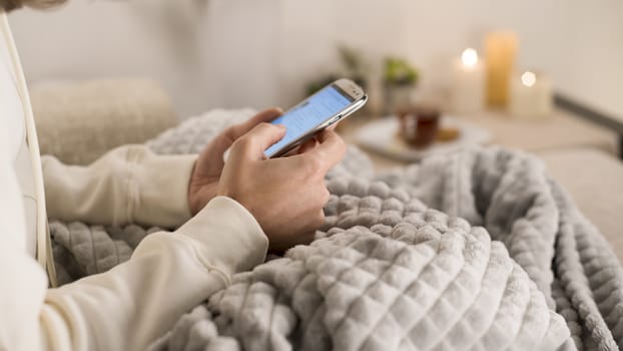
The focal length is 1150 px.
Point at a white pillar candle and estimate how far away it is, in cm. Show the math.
Position in the image: (468, 83)
Edge pixels: (467, 112), (469, 48)
Apparent size = sqrt((469 - 467)^2 + (112 - 48)^2) = 64 px
Actual size ≈ 12.2 cm
Depth = focal length * actual size / apparent size = 1150 * 12.2 / 64 = 219.2 cm
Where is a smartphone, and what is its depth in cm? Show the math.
Position in the image: (317, 114)
Edge pixels: (264, 151), (359, 86)
Apparent size = sqrt((359 - 264)^2 + (151 - 86)^2) = 115 px
Actual size ≈ 13.6 cm
Depth = focal length * actual size / apparent size = 1150 * 13.6 / 115 = 136.0 cm
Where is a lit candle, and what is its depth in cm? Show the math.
Position in the image: (500, 65)
Edge pixels: (496, 105), (502, 31)
Apparent size = sqrt((502 - 496)^2 + (105 - 31)^2) = 74 px
Actual size ≈ 14.4 cm
Depth = focal length * actual size / apparent size = 1150 * 14.4 / 74 = 223.8 cm
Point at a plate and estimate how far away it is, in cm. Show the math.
Position in the image: (402, 151)
Edge pixels: (356, 139), (490, 137)
Apparent size = sqrt((490 - 356)^2 + (139 - 137)^2) = 134 px
Actual size ≈ 23.7 cm
Depth = focal length * actual size / apparent size = 1150 * 23.7 / 134 = 203.4 cm
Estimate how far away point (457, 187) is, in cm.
148.8
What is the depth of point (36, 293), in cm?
115.5
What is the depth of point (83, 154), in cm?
173.3
